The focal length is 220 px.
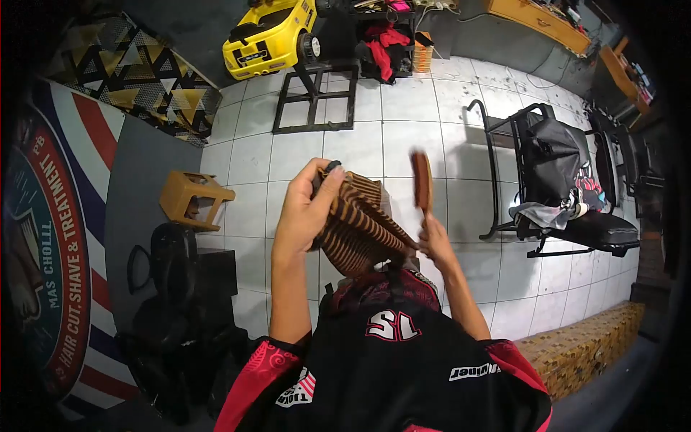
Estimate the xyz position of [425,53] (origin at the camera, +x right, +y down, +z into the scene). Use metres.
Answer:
(0.565, -1.132, 1.083)

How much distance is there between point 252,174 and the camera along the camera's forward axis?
1538mm

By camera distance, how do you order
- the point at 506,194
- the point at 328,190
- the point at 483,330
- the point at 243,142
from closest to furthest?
the point at 328,190
the point at 483,330
the point at 506,194
the point at 243,142

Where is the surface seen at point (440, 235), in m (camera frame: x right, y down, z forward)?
(0.213, 0.030, 0.442)

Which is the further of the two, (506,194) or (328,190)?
(506,194)

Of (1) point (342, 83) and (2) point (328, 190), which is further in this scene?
(1) point (342, 83)

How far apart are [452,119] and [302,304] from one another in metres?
1.473

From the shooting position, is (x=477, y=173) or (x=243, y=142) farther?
(x=243, y=142)

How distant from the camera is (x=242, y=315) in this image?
5.016 feet

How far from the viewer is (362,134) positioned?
1.366 m

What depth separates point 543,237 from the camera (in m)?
0.566

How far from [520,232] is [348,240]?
77.9 cm

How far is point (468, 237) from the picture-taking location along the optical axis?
1.197 metres

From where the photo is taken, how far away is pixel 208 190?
1.323 metres

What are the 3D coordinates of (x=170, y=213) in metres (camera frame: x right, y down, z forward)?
(-1.121, -0.052, 1.128)

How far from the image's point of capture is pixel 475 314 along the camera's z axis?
0.356 metres

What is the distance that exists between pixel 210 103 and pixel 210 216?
1.101 meters

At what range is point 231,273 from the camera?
146.2 centimetres

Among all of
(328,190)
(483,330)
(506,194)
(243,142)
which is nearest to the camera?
(328,190)

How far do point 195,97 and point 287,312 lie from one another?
2.056 metres

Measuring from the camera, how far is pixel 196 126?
154.7cm

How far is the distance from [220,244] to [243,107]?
120.1cm

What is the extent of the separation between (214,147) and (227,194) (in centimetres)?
55.3
